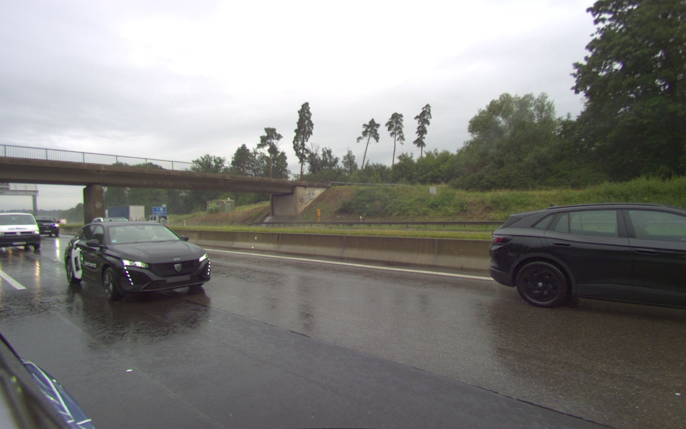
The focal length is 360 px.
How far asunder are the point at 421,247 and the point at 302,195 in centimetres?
4233

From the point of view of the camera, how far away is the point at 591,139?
44743 millimetres

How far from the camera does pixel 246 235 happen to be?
54.2 ft

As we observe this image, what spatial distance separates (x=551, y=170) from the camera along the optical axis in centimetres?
4205

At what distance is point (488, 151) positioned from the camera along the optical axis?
47420 mm

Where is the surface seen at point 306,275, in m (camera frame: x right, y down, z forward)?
(-1.20, 2.30, 13.70)

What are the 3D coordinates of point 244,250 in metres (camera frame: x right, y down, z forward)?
(-4.22, 1.65, 16.07)

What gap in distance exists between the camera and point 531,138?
42837mm

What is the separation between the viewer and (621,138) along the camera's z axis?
34.0 metres

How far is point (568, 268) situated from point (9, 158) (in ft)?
125

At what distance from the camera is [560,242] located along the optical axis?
5.50 m

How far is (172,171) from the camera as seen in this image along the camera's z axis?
1507 inches

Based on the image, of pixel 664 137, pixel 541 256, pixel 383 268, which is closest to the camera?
pixel 541 256

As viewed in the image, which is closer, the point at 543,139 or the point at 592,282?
the point at 592,282

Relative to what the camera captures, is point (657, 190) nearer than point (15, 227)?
No

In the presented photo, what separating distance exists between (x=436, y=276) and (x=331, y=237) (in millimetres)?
4245

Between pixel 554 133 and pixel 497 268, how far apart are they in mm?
45878

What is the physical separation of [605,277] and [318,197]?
49703 millimetres

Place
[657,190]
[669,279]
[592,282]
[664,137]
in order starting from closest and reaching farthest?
[669,279] → [592,282] → [657,190] → [664,137]

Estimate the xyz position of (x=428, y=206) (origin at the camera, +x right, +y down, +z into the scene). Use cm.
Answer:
(1019, -71, 4002)

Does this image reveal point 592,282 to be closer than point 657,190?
Yes

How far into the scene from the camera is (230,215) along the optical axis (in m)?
69.4

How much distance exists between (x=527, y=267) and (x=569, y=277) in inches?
22.8
